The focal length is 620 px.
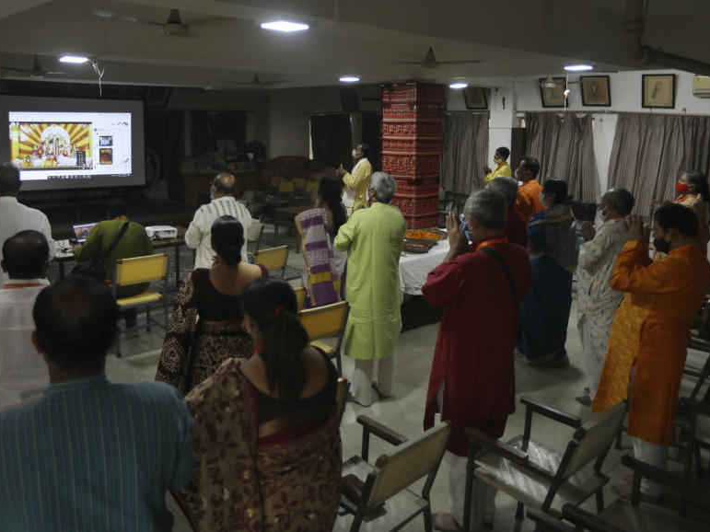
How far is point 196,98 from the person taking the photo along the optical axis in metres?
13.1

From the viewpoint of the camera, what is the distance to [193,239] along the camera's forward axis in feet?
15.8

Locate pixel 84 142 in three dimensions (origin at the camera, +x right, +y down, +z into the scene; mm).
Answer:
(-4440, -2031, 10191)

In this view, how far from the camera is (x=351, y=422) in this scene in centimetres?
401

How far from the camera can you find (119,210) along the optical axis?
17.5ft

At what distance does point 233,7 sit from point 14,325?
1613 mm

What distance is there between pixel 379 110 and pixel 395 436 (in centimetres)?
1033

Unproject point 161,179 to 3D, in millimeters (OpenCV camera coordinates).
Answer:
(-4007, -1803, 12858)

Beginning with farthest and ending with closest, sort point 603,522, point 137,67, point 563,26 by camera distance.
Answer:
point 137,67 → point 563,26 → point 603,522

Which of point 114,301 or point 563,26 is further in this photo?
point 563,26

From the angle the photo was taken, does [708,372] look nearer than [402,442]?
No

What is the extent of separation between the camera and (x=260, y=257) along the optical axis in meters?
5.65

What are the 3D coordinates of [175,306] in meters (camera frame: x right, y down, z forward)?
(-0.82, 0.19, 2.83)

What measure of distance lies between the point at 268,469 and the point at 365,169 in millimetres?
5322

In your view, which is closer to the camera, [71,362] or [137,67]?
[71,362]

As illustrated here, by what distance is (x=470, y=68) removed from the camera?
6.46 metres

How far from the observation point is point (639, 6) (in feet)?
12.1

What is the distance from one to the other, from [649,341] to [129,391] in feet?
8.68

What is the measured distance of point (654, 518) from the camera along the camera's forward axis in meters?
2.44

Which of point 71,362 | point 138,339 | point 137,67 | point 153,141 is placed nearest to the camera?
point 71,362

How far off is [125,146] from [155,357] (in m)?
6.71

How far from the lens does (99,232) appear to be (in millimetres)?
5243

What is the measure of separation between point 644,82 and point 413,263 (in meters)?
4.98
